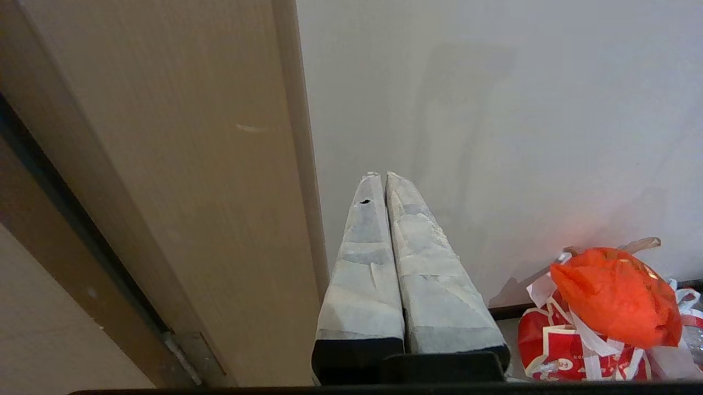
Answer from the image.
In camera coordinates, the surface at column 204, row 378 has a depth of 664 millimetres.
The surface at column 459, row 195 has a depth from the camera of 646 millimetres.
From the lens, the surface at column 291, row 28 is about 299 millimetres away.
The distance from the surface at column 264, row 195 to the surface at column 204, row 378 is 472 millimetres.
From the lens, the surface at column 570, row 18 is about 471 millimetres away.
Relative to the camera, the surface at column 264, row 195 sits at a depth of 391 millimetres.
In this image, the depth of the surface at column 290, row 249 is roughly 449 millimetres.
